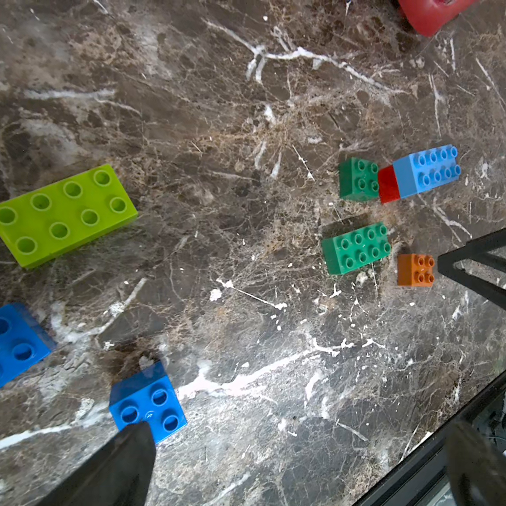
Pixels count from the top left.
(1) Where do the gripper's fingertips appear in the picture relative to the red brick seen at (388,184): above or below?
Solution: Below.
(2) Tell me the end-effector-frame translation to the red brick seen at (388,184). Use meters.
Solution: Right by 0.092 m, up by 0.023 m and forward by 0.237 m.
